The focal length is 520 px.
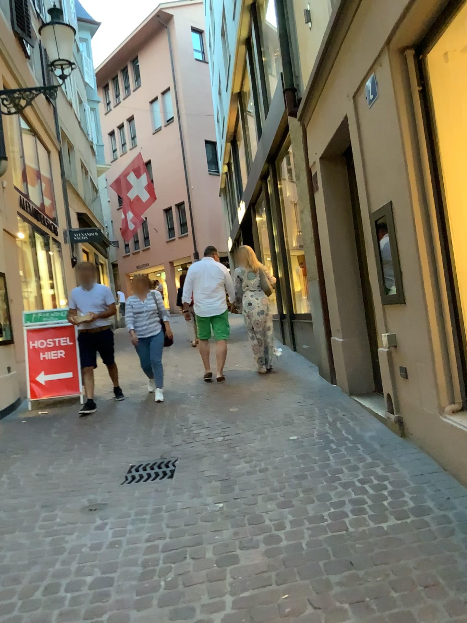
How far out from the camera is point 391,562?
217cm

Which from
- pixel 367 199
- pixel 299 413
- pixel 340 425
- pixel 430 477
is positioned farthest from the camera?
pixel 299 413

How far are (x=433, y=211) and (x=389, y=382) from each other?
1349mm

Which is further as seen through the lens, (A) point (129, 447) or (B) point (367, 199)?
(A) point (129, 447)

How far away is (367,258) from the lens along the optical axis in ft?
12.4

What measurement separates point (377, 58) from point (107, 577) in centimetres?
316

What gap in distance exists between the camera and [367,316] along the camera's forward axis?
463cm

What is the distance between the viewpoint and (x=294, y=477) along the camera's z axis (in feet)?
10.5

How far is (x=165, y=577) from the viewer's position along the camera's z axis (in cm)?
232

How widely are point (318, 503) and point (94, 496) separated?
1450mm

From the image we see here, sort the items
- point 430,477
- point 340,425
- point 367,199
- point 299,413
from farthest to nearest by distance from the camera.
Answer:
1. point 299,413
2. point 340,425
3. point 367,199
4. point 430,477

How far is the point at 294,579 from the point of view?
2.16m

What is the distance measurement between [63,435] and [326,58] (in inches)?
158

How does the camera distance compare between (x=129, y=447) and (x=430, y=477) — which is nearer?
(x=430, y=477)

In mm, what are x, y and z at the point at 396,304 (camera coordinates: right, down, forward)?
(1095, -3, 3463)

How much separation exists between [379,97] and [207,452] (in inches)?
108

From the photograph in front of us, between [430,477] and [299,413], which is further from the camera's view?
[299,413]

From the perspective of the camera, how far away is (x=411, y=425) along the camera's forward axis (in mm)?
3391

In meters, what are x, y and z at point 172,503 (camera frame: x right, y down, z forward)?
(-0.35, 1.18, 3.07)

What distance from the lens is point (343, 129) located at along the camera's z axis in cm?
412

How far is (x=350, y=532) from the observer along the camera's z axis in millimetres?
2439

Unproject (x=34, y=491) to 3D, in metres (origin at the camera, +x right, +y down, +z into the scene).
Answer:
(-1.33, 1.26, 3.49)

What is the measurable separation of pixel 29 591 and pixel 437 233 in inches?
107
